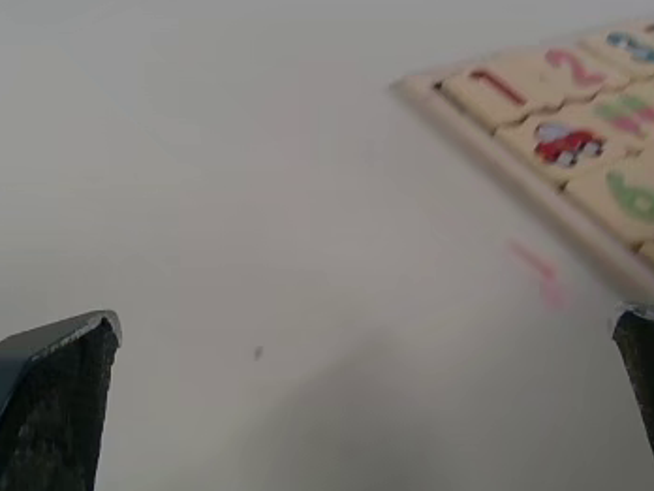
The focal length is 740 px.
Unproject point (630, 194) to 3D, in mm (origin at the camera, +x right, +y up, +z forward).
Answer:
(88, 15, 218)

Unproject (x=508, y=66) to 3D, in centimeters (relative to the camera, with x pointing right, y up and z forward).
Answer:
(6.3, 6.2, 25.8)

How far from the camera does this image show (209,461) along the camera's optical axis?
0.446ft

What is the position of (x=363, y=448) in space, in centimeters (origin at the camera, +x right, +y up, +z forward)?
(0.7, -4.0, 14.5)

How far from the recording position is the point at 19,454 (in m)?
0.067

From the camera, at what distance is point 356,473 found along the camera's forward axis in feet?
0.463

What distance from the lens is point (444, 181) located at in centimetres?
21.1

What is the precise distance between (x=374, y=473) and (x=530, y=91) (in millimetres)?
156

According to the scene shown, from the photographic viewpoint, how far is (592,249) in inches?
7.90

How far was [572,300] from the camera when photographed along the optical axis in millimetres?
186

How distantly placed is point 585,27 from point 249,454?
23.6 cm

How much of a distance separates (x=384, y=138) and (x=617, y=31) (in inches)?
5.32

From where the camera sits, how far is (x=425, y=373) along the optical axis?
0.529 ft

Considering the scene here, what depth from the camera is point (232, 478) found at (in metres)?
0.134

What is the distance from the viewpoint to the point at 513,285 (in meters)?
0.186

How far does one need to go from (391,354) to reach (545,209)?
74 millimetres
